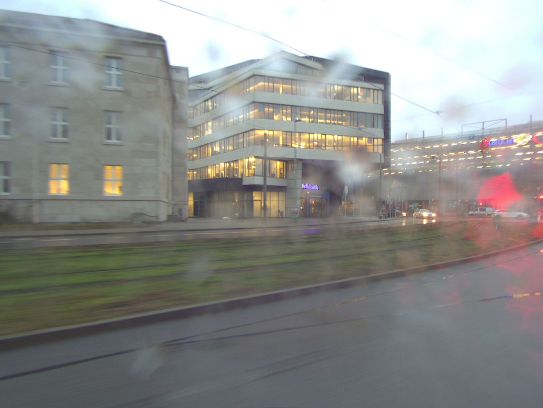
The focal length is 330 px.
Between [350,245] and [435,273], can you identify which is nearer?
[435,273]

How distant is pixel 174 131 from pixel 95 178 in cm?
1410

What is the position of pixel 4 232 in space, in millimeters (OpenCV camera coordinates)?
(-12116, 1227, 15366)

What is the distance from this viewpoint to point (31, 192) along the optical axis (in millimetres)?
21525

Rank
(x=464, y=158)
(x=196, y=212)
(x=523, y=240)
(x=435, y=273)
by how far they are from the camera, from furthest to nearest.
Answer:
(x=196, y=212) > (x=464, y=158) > (x=523, y=240) > (x=435, y=273)

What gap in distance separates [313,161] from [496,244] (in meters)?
43.9

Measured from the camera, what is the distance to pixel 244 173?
159ft

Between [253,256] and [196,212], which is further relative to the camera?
[196,212]

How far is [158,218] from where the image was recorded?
23.5 metres

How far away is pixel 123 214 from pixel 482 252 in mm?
20787

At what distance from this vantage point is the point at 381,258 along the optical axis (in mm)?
8436

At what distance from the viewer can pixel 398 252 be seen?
384 inches

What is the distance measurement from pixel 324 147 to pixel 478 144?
29.2m

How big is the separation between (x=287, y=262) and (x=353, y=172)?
33.9 meters

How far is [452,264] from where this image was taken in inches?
335

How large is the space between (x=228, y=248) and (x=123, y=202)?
1510 centimetres

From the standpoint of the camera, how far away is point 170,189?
34.7m

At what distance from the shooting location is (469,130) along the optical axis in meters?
21.2

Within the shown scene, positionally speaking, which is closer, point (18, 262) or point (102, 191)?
point (18, 262)

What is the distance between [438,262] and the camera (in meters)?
8.38

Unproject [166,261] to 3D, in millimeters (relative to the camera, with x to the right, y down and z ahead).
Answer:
(-2563, 1356, 8187)

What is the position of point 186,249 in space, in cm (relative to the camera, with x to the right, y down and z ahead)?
(-260, 132, 1024)

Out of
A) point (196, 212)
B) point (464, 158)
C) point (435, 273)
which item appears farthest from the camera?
point (196, 212)
